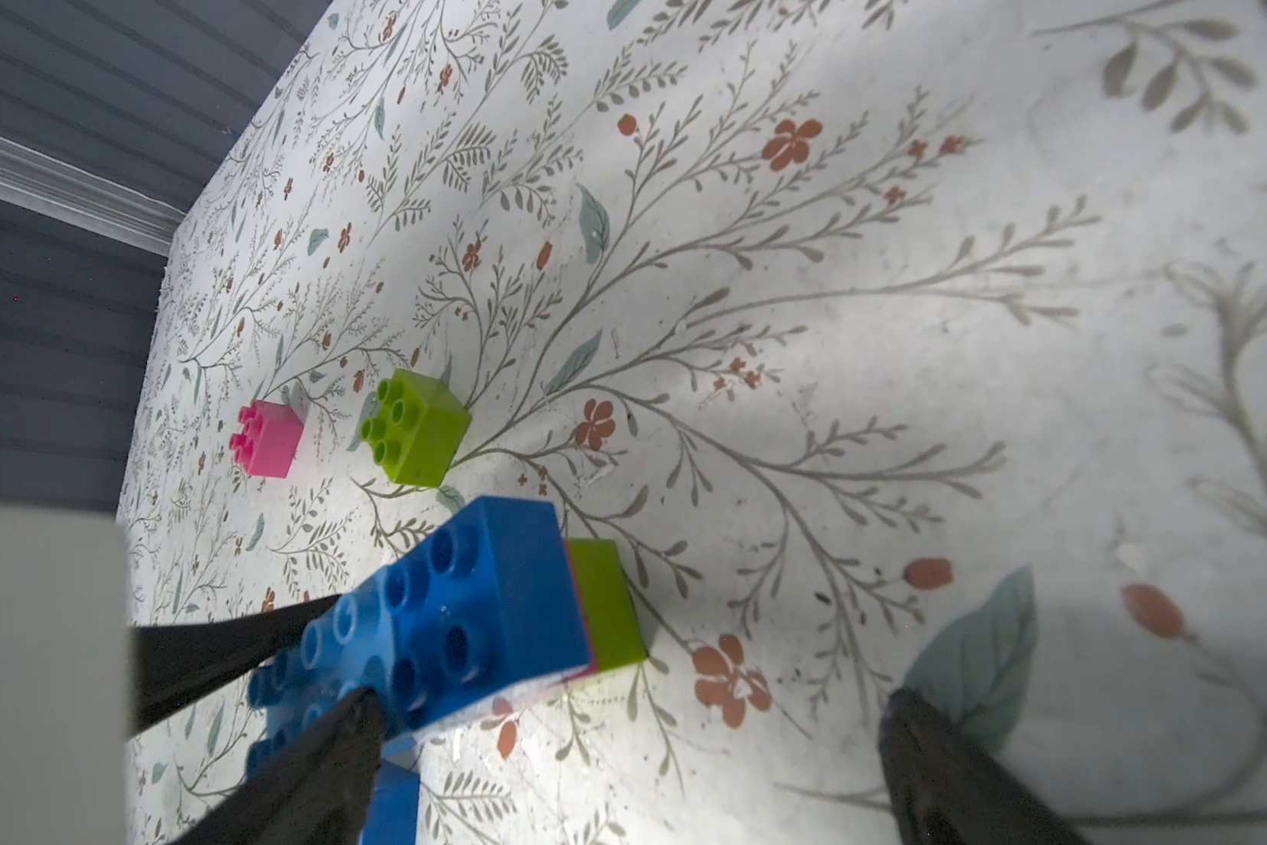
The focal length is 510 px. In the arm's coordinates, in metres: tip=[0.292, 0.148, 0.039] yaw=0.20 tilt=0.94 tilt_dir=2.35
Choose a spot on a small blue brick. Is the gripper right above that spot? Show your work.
Small blue brick: pixel (464, 621)
Going straight down, the gripper lands at: (723, 688)
Gap right in the picture ≈ -0.018 m
Gap up in the picture ≈ 0.016 m
Picture right, in the arm's axes = (cos(yaw), sin(yaw)) = (cos(0.20), sin(0.20)) = (0.980, 0.199)
Picture up, in the arm's axes = (-sin(yaw), cos(yaw)) = (-0.199, 0.980)
Move = gap right * picture right + gap up * picture up = -0.018 * (0.980, 0.199) + 0.016 * (-0.199, 0.980) = (-0.021, 0.012) m
Target = tip + move = (0.292, 0.148) + (-0.021, 0.012) = (0.271, 0.160) m
Distance to move = sqrt((-0.021)^2 + 0.012^2) = 0.024 m
Lined up (within 0.02 m)? 0.024 >= 0.02, so no
